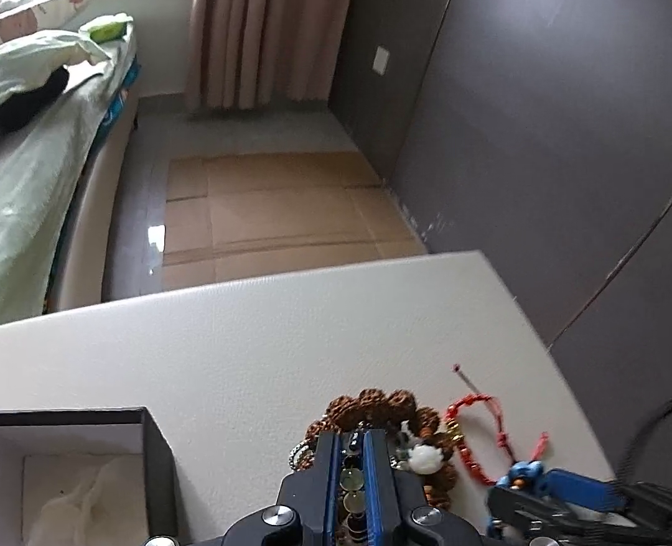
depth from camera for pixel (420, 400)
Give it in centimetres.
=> Estimated at 22.4 cm.
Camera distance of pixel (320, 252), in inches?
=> Close to 37.5 in.
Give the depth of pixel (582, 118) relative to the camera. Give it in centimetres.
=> 52.3 cm, roughly.
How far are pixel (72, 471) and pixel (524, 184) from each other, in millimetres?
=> Just about 788 mm.
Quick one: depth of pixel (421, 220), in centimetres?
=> That's 104.5 cm.
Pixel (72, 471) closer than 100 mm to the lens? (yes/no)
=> No.
